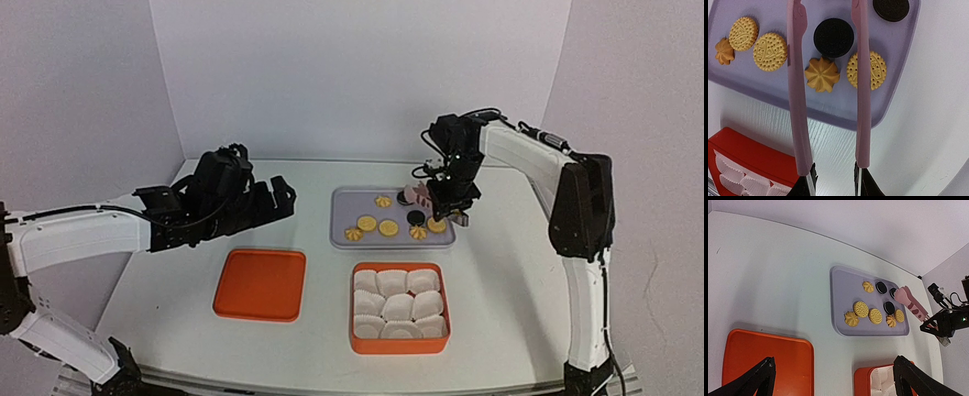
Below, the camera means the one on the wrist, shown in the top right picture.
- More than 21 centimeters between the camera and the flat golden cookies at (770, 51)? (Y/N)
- N
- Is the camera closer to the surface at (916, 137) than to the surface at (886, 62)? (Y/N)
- N
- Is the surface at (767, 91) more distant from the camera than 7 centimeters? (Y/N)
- Y
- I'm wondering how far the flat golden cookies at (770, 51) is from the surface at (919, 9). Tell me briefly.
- About 19.8 centimeters.
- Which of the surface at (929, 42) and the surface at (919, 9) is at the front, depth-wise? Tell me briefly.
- The surface at (919, 9).
